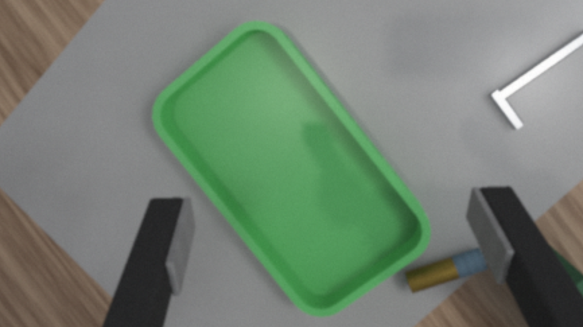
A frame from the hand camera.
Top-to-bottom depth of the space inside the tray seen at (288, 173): 1.9 cm
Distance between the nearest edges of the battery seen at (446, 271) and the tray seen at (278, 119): 1.0 cm
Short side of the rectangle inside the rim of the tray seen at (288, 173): 9.1 cm
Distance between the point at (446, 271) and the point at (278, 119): 14.4 cm
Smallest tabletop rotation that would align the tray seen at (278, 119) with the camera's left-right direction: 51°
